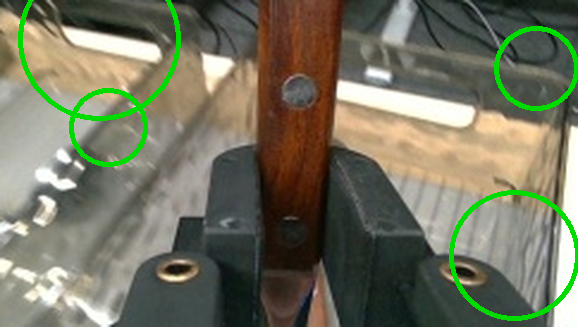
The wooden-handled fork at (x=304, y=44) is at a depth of 8 cm.
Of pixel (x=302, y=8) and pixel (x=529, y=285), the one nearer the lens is pixel (x=302, y=8).
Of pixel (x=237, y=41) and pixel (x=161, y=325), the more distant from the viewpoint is pixel (x=237, y=41).
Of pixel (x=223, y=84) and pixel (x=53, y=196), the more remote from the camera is pixel (x=223, y=84).
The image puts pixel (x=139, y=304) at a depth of 6 cm.
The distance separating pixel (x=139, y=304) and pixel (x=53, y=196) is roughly 17 cm.
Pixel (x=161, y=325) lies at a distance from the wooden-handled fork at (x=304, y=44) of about 5 cm.
